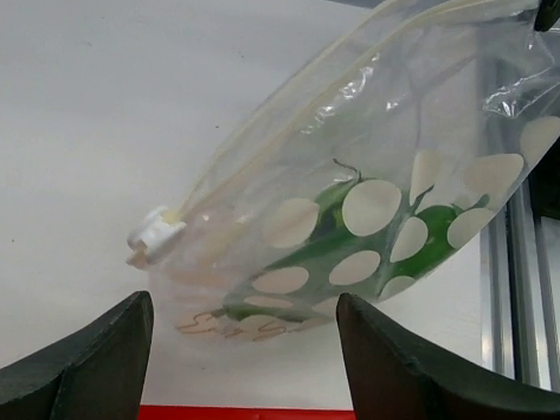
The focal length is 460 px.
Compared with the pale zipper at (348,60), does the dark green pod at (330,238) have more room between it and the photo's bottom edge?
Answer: no
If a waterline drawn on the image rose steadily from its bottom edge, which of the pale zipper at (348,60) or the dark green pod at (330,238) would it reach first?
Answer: the dark green pod
